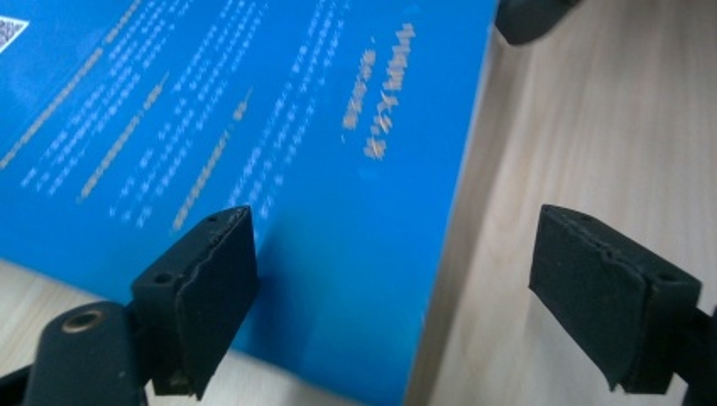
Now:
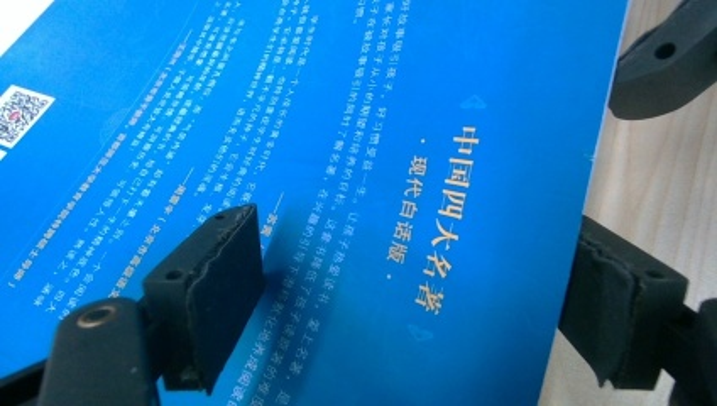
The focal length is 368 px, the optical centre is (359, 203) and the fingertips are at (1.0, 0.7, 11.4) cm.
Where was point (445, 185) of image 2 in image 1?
[389, 67]
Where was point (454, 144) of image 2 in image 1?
[396, 37]
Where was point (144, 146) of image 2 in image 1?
[121, 58]
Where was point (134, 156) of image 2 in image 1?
[112, 65]
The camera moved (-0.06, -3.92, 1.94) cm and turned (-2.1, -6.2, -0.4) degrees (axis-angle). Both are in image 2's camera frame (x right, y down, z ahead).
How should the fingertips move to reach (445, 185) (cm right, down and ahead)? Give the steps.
Same point in image 1: (389, 67)
Lens distortion: small
With the camera's turn undone = (389, 67) rotated by (2.1, 6.2, 0.4) degrees = (431, 50)
Shift in y = 50 - 185 = -135 px
Pixels from centre = 50 - 203 = -153 px
Depth = (focal length × move down - pixels from centre × move ahead) / shift = (368 × (-3.92) - (-153) × 1.94) / (-135) = (-1442.56 - (-296.82)) / (-135) = -1145.74 / (-135) = 8.5 cm
Right of the camera = (x - centre x) × depth / focal length = (445 - 359) × 8.5 / 368 = 2.0 cm
Down from the camera = (y - centre y) × depth / focal length = (185 - 203) × 8.5 / 368 = -0.4 cm
From the fingertips = (right, down, depth) - fingertips = (2.0, -0.4, 8.5) - (1.0, 0.7, 11.4) = (1.0, -1.1, -2.9) cm
If I closed now, would that point be between the fingertips? no
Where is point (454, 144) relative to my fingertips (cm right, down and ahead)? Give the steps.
Same point in image 1: (396, 37)
Lens distortion: small
With the camera's turn undone = (396, 37) rotated by (2.1, 6.2, 0.4) degrees = (439, 18)
Shift in y = 18 - 144 = -126 px
Pixels from centre = 18 - 203 = -185 px
Depth = (focal length × move down - pixels from centre × move ahead) / shift = (368 × (-3.92) - (-185) × 1.94) / (-126) = (-1442.56 - (-358.9)) / (-126) = -1083.66 / (-126) = 8.6 cm
Right of the camera = (x - centre x) × depth / focal length = (454 - 359) × 8.6 / 368 = 2.2 cm
Down from the camera = (y - centre y) × depth / focal length = (144 - 203) × 8.6 / 368 = -1.4 cm
From the fingertips = (right, down, depth) - fingertips = (2.2, -1.4, 8.6) - (1.0, 0.7, 11.4) = (1.2, -2.1, -2.8) cm
If I closed now, would that point be between the fingertips? no
